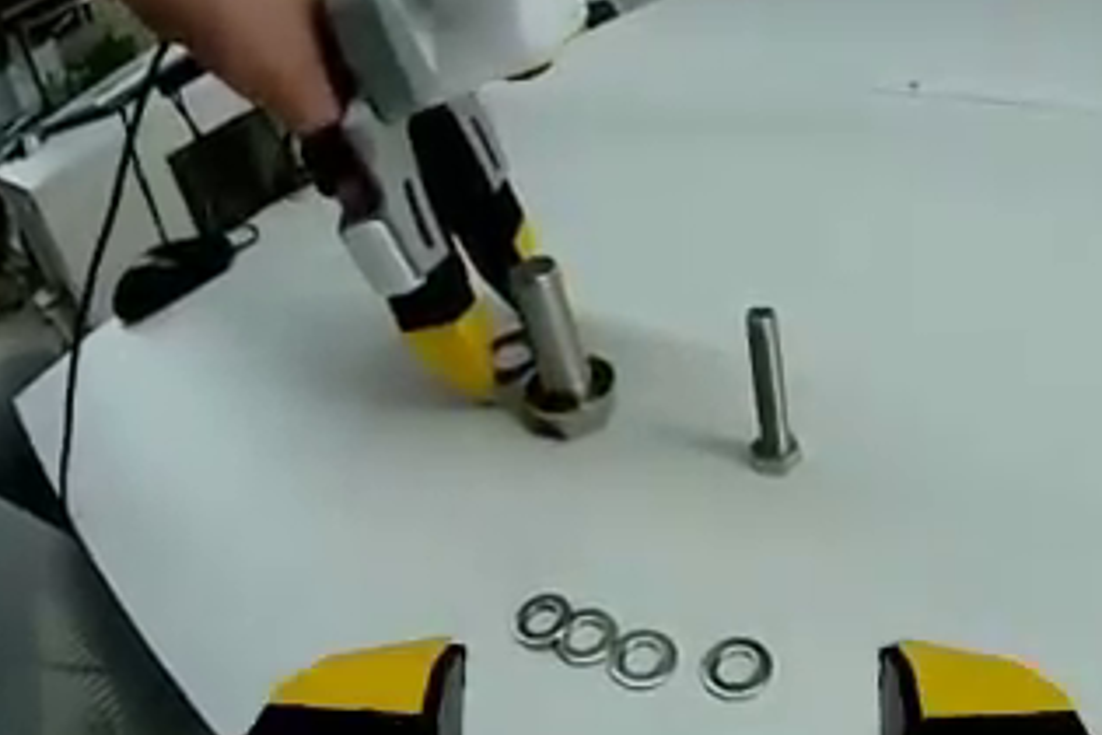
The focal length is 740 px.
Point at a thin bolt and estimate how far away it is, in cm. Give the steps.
Position in the image: (540, 295)
Opposite edges: (531, 256), (572, 405)
Size in pixels = √((572 - 531)² + (405 - 256)²) = 155 px
Real size ≈ 5.9 cm
Distance from the camera = focal length × real size / size in pixels = 740 × 5.9 / 155 = 28.2 cm
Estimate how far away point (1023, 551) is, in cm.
19.7
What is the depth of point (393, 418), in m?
0.317
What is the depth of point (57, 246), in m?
1.701
